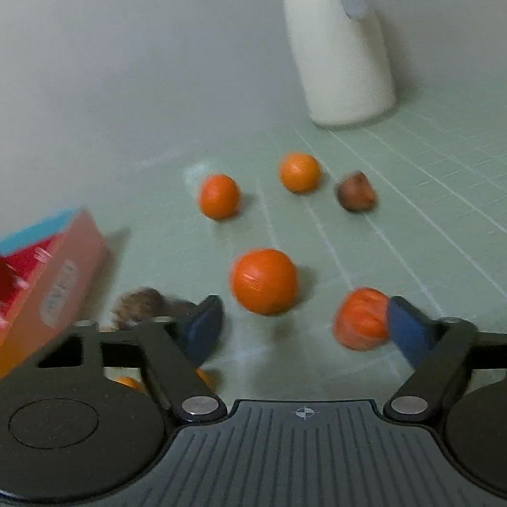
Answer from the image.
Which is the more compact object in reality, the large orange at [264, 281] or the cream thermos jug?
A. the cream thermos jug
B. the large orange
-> B
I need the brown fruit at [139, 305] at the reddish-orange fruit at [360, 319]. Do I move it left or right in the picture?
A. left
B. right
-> B
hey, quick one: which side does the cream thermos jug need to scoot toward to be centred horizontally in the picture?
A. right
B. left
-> B
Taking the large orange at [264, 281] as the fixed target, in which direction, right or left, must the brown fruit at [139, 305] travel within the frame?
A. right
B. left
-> A
